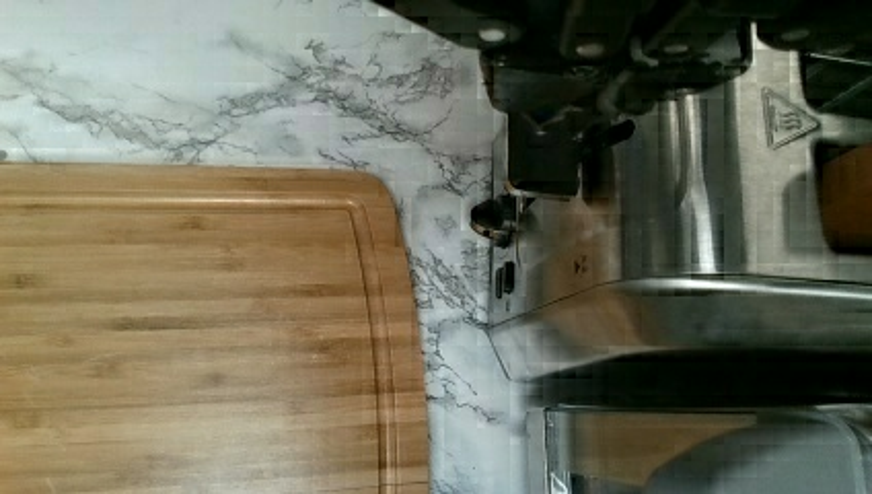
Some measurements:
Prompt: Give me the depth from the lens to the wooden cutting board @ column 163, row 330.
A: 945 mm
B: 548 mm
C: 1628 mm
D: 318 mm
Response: D

